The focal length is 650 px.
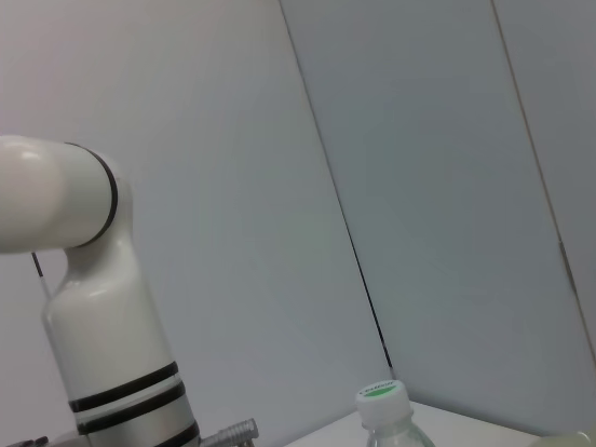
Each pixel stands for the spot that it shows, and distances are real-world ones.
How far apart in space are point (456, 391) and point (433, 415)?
0.046 metres

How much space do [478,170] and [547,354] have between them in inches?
7.50

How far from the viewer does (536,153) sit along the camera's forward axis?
565 mm

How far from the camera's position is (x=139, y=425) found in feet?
1.152

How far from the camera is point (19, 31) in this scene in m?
0.786

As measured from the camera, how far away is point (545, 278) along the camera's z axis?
598 millimetres

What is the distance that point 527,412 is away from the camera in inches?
26.74

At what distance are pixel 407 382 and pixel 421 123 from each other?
1.261 feet

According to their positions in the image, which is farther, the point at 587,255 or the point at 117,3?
the point at 117,3

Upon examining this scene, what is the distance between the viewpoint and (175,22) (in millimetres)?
853

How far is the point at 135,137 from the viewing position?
32.47 inches

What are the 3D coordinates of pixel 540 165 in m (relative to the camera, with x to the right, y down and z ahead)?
(0.210, -0.050, 0.564)

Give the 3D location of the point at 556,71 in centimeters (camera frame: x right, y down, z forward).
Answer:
(20.6, -12.1, 51.9)

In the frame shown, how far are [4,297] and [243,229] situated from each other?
0.291m

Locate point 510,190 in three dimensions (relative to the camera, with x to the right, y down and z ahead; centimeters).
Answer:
(19.8, -3.1, 60.6)

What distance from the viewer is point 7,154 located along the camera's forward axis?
33.2 cm

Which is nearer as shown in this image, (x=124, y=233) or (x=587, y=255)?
(x=124, y=233)

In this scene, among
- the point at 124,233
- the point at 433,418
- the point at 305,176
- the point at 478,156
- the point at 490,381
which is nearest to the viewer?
the point at 124,233

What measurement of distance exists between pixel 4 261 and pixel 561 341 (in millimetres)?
601

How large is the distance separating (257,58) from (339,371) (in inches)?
17.46

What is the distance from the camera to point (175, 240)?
2.737 ft

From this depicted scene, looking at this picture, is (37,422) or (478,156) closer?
(478,156)

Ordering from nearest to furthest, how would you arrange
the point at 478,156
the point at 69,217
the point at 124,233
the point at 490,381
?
1. the point at 69,217
2. the point at 124,233
3. the point at 478,156
4. the point at 490,381
